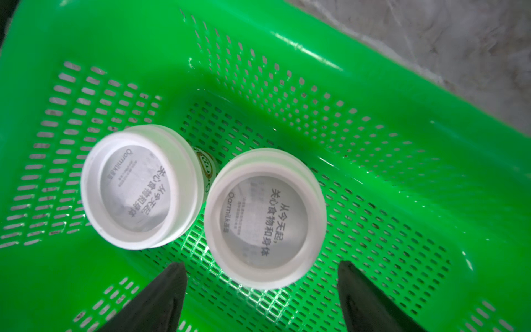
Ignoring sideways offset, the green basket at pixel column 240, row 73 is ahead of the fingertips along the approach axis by 7 centimeters.
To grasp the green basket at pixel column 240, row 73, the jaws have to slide left.
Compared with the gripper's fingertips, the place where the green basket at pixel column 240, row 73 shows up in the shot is higher.
